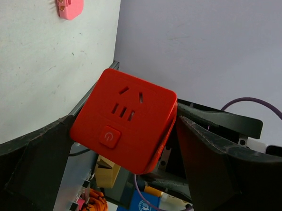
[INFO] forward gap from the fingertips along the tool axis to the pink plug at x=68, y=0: 8.7 inches.
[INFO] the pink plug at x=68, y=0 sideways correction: Left by 3.8 inches.
